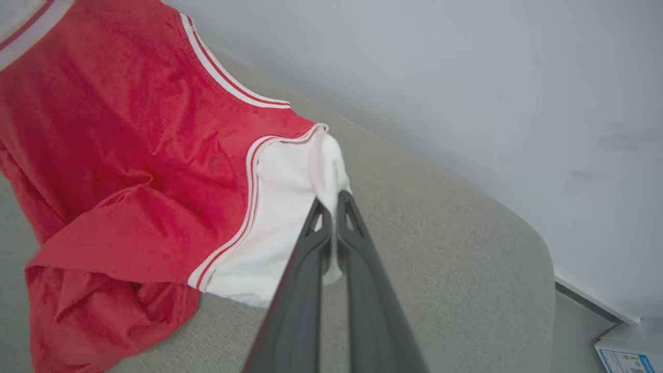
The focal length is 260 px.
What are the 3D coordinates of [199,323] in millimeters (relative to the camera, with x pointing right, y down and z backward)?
(-127, 134, -236)

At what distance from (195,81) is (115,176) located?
0.137 m

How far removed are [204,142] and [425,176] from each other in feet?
0.979

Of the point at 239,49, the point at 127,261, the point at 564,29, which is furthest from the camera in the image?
the point at 239,49

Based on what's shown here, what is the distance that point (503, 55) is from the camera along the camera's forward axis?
360mm

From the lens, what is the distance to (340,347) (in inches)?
9.57

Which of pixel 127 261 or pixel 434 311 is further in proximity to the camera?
pixel 434 311

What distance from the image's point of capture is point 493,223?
1.193 feet

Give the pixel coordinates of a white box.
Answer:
[629,352]

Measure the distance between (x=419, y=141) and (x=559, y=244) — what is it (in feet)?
1.464

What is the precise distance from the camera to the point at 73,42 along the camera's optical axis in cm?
23.5

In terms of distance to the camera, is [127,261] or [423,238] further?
[423,238]

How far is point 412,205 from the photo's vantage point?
1.118 ft

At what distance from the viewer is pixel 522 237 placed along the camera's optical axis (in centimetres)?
36.7

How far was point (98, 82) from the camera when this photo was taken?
0.252m

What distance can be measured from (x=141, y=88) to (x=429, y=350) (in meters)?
0.427

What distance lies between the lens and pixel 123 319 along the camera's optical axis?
21.4cm

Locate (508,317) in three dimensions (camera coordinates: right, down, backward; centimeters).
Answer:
(22.0, 16.6, -30.3)
